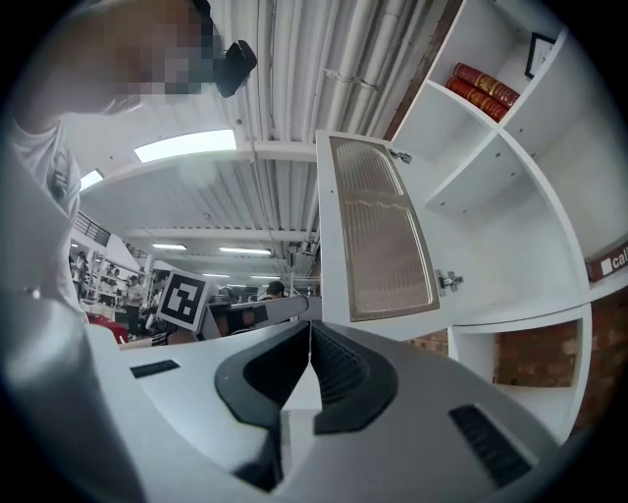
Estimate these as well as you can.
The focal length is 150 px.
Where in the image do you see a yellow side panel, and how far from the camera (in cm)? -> This image doesn't seem to have a yellow side panel in it.
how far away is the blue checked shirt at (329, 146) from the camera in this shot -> I can't spot any blue checked shirt.
